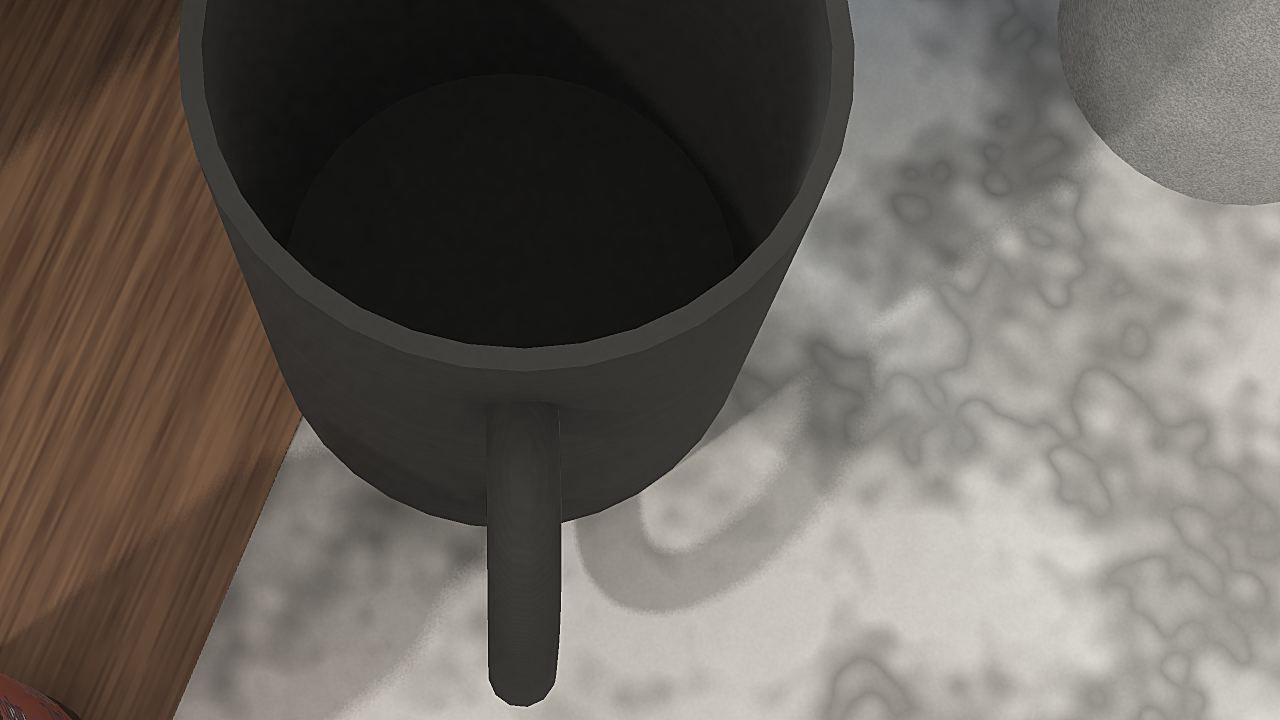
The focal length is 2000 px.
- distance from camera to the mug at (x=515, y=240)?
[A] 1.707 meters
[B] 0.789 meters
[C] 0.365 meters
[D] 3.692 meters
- C
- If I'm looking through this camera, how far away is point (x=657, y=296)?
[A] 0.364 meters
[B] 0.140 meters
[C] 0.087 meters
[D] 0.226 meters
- A
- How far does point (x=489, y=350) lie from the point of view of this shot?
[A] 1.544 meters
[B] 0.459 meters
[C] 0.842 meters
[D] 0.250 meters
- D
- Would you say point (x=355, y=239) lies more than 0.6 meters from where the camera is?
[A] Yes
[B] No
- B
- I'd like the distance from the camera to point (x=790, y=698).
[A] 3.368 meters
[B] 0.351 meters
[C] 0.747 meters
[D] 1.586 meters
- B
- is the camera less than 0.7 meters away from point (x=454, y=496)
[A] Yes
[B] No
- A
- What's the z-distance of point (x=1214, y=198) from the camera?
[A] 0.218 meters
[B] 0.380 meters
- B
